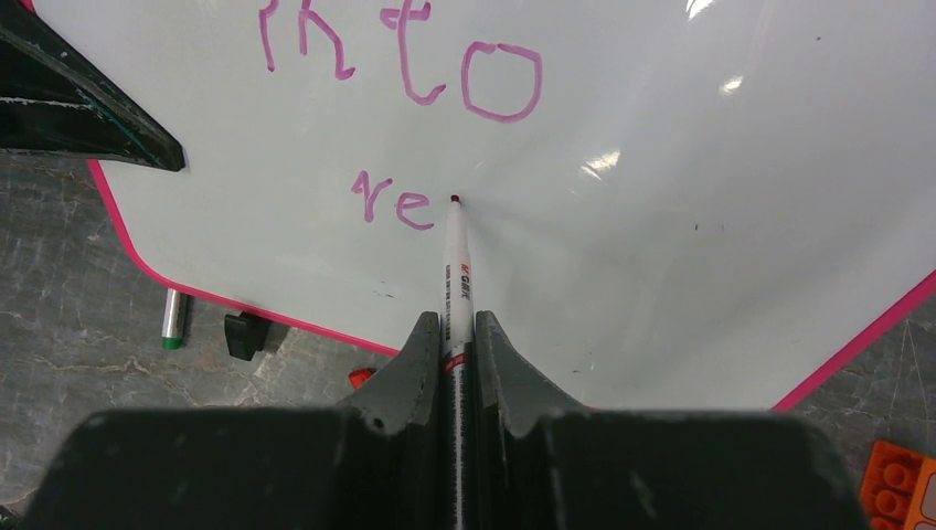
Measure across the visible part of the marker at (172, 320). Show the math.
Physical size: about 3.5 cm
Edges: (170, 349), (176, 290)
Size in pixels = sqrt((176 - 170)^2 + (349 - 290)^2) = 59 px
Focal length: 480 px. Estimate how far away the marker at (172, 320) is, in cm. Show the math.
Distance = focal length * physical size / size in pixels = 480 * 3.5 / 59 = 28.5 cm
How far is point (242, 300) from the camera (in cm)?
26.6
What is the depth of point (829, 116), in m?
0.14
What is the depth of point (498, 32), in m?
0.15
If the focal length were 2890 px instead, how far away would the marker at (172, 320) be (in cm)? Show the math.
Distance = focal length * physical size / size in pixels = 2890 * 3.5 / 59 = 171.4 cm
